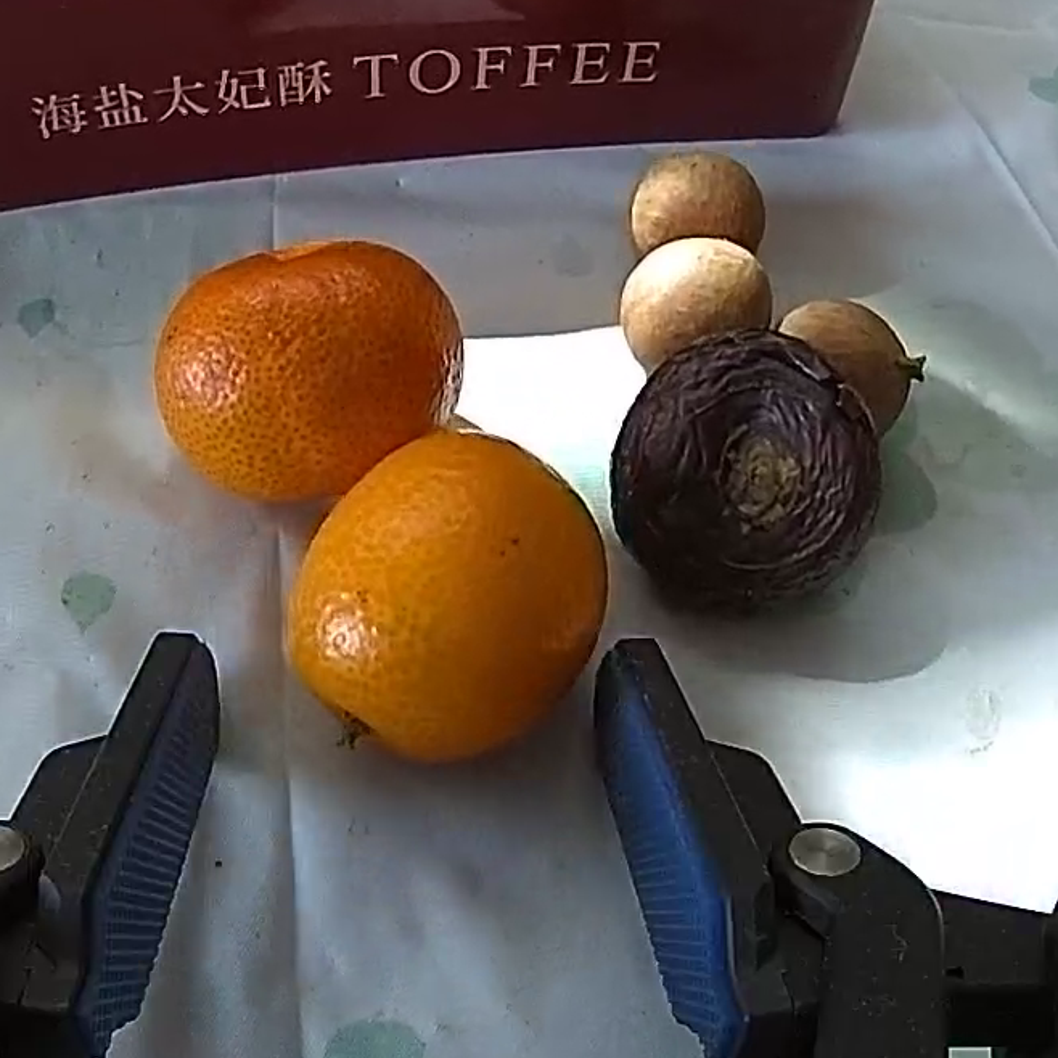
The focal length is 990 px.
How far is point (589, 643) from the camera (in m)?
0.114
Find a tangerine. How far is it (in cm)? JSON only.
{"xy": [454, 587], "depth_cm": 10.4}
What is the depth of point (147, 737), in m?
0.094
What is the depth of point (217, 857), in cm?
11.2
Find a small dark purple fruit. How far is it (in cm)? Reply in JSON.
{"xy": [748, 449], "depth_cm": 12.5}
